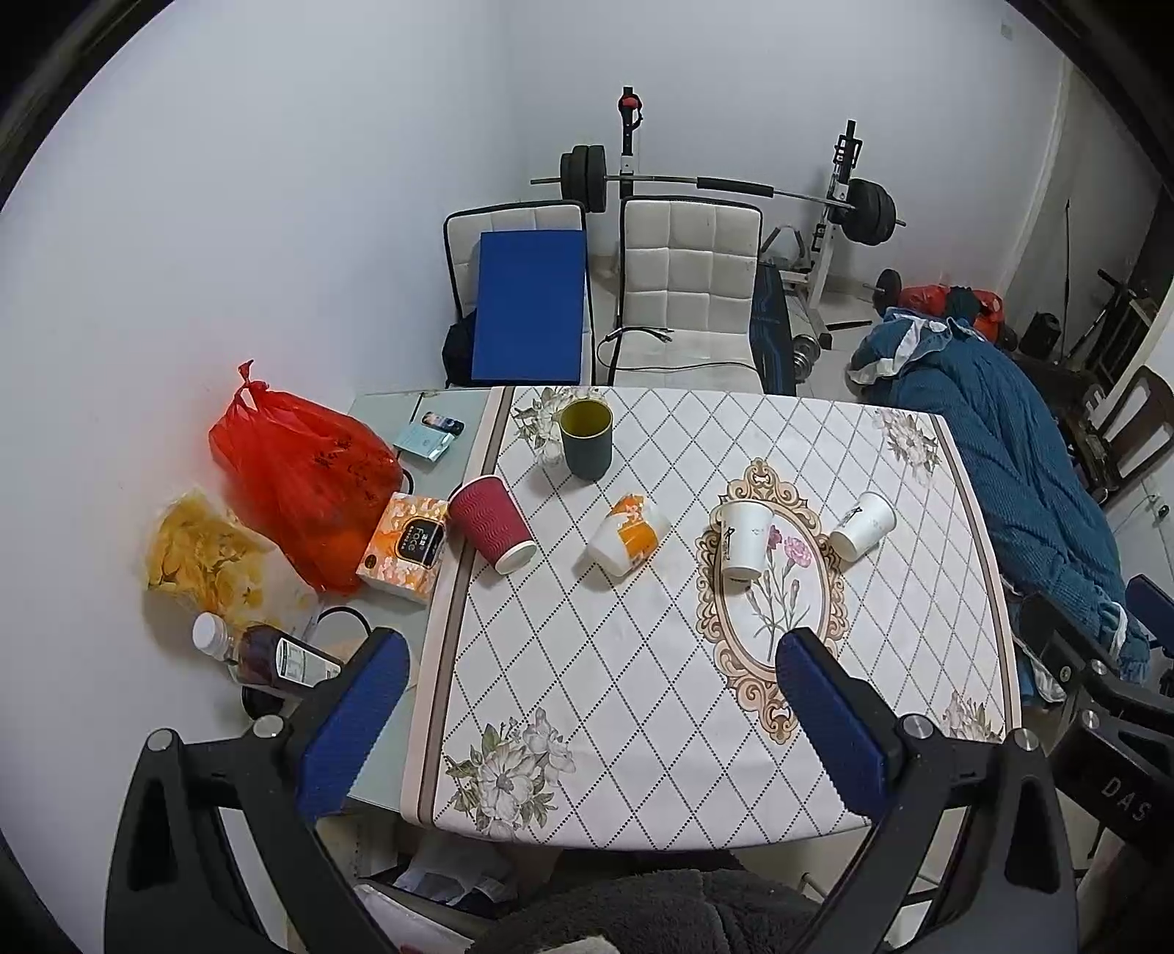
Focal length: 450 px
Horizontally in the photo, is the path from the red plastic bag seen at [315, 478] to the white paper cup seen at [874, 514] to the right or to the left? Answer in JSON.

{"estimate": "right"}

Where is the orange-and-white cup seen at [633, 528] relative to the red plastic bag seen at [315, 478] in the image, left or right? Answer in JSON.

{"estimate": "right"}

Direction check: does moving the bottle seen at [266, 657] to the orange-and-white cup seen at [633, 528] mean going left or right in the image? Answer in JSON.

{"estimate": "right"}

